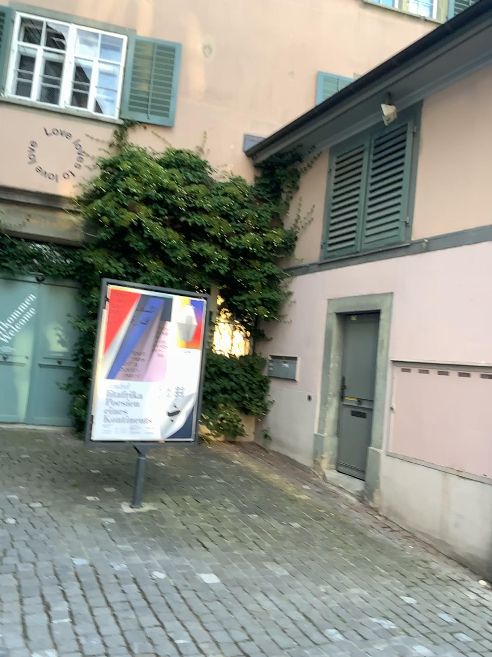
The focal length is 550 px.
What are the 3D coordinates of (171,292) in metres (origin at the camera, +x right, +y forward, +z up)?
(-0.67, 4.99, 0.26)

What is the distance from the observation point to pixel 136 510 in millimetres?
4418

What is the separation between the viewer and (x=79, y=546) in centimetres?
363

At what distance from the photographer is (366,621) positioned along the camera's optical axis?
331cm

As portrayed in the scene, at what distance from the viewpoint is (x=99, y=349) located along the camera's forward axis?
181 inches

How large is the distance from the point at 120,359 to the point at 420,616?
295 cm

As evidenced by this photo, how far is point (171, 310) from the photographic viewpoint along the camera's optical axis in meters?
4.97

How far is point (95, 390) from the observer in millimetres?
4586

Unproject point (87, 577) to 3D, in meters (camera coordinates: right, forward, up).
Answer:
(-0.94, 3.23, -1.51)

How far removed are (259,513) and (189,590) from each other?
170 centimetres

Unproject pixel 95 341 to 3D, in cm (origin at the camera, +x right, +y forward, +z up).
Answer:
(-127, 462, -17)

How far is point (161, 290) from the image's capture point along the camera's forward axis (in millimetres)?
4977

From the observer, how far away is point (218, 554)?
12.7 ft

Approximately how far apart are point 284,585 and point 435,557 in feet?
5.63

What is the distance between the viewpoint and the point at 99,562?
11.3ft
